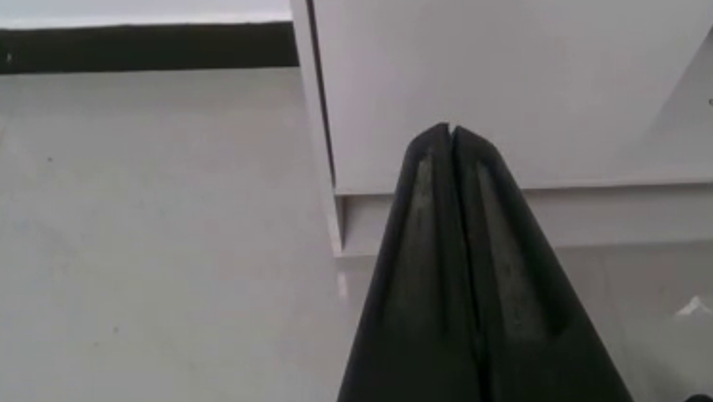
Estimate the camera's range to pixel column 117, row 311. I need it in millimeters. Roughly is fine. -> 657 millimetres.
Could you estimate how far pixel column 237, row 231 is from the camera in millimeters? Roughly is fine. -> 695 millimetres.
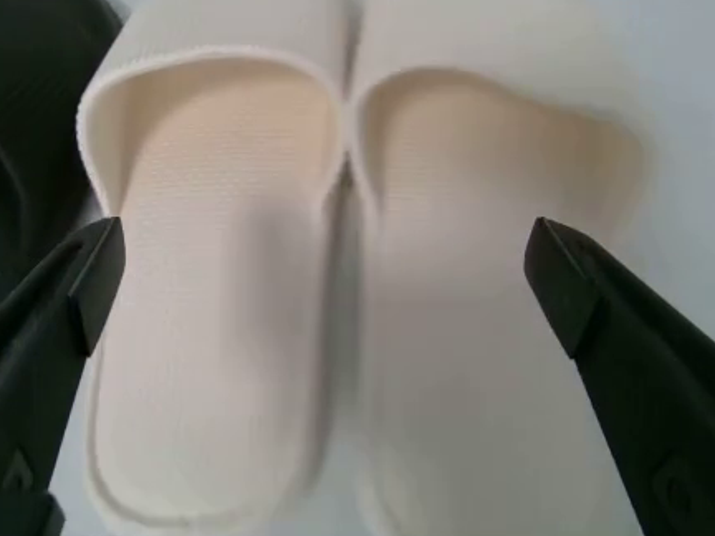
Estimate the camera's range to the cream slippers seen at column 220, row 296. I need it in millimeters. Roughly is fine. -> 196 millimetres.
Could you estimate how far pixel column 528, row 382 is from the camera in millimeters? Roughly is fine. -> 189 millimetres.
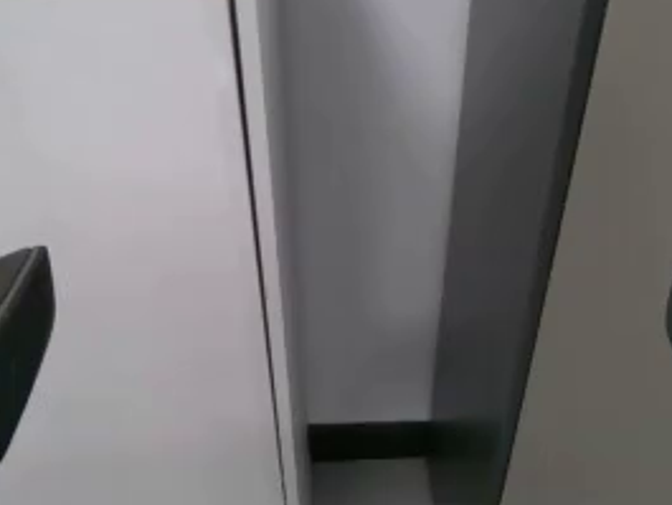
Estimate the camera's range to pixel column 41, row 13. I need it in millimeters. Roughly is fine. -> 453 millimetres.
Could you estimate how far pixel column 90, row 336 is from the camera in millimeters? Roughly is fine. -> 643 millimetres.
